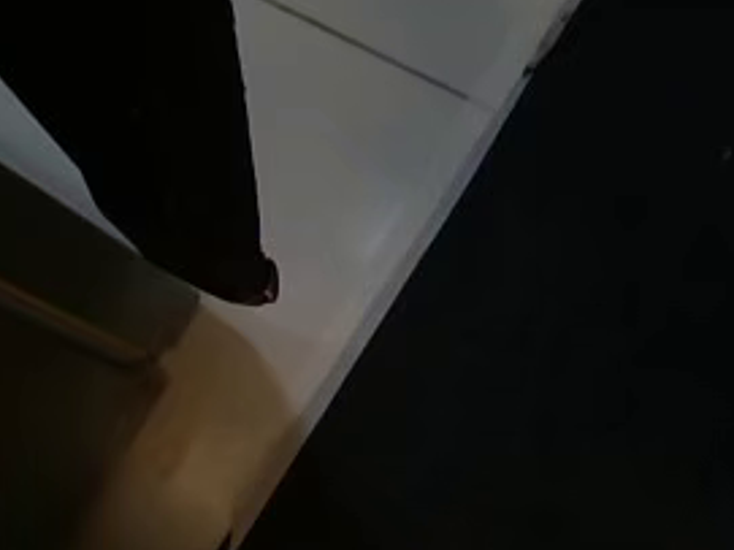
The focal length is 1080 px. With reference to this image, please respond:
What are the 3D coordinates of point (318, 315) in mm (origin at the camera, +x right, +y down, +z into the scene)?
(-28, 25, 659)

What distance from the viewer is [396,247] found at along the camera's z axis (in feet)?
2.185

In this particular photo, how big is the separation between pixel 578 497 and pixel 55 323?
0.959ft

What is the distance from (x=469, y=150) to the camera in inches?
26.80

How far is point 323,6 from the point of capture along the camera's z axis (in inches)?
29.42

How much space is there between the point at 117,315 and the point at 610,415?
291 millimetres

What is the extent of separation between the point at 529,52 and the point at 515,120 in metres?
0.049

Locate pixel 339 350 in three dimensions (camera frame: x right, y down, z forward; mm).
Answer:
(-15, 46, 654)

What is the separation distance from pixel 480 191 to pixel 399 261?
6.6 cm

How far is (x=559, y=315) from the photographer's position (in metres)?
0.614

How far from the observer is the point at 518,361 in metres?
0.610

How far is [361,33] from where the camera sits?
0.731 metres

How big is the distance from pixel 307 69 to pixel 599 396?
0.290m

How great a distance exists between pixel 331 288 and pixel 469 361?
10.0 cm

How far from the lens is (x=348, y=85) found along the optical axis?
71.2 cm

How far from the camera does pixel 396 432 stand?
0.619m

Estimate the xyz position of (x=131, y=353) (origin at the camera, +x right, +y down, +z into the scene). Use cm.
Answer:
(-13.9, 4.8, 66.4)

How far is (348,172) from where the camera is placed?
688 millimetres
